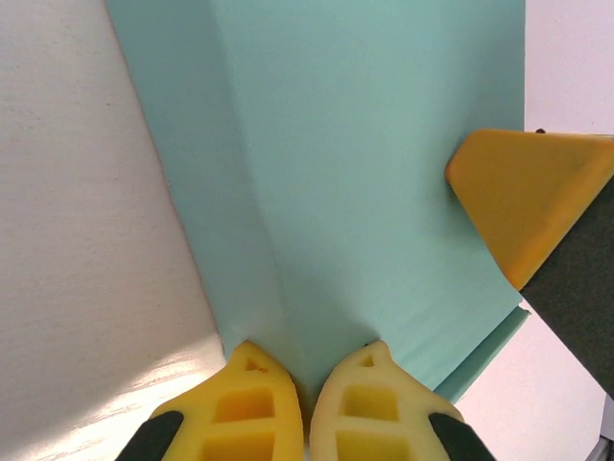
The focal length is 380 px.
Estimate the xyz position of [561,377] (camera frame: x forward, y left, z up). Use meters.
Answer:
(0.337, -0.233, -0.133)

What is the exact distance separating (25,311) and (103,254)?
18 mm

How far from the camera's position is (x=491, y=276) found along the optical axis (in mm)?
131

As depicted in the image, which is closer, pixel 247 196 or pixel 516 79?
pixel 247 196

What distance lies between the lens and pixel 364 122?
0.249ft

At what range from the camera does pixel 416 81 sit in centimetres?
8.4

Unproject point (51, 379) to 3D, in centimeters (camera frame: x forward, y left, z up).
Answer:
(8.0, 5.4, -3.2)

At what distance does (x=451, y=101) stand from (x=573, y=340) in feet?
0.206

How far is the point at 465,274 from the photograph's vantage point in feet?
0.387

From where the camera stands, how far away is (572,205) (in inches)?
3.10

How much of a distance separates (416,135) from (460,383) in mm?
88

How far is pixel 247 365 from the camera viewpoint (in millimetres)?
84

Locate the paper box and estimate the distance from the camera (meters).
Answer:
(355, 144), 0.075 meters

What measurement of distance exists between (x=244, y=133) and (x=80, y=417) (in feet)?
0.248

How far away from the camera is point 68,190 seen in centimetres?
7.7

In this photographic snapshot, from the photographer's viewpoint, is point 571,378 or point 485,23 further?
point 571,378

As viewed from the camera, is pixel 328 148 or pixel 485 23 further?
pixel 485 23

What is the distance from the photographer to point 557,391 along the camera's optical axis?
335mm
